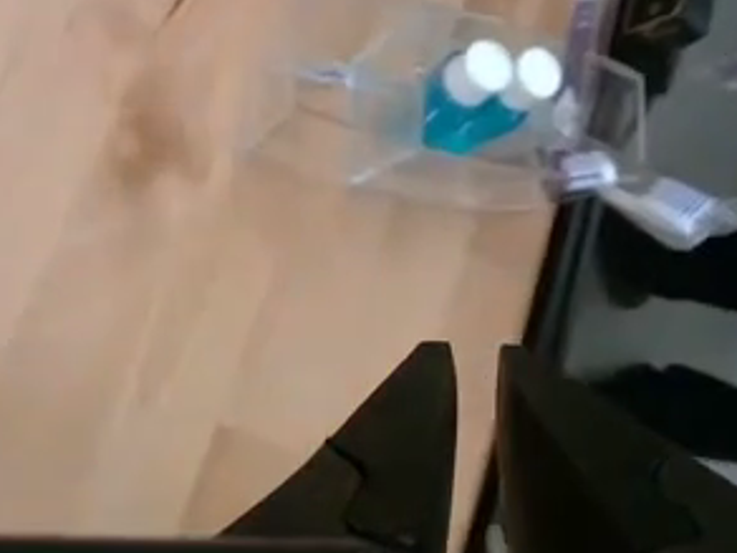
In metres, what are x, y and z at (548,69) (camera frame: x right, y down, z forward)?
(0.079, -0.091, 0.351)

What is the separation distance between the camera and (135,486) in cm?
35.2

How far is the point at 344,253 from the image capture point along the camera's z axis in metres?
0.406

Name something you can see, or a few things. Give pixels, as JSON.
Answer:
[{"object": "clear plastic pouch", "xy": [412, 114]}]

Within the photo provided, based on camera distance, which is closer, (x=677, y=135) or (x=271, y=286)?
(x=271, y=286)

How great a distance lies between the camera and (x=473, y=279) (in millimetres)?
437

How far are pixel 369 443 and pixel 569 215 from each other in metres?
0.413

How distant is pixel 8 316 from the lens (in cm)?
33.8

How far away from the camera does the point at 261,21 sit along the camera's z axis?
0.399m

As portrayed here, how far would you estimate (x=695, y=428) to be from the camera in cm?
129.4

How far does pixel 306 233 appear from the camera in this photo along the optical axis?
0.398 meters

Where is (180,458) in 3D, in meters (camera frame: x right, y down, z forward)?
(-0.081, 0.078, 0.361)

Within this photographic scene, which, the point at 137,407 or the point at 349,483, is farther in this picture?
the point at 137,407

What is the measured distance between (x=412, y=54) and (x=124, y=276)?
0.631ft

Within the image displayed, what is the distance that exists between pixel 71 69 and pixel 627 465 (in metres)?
0.342

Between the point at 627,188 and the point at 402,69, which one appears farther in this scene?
the point at 402,69

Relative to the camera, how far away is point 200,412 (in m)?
0.367

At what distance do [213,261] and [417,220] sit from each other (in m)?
0.111
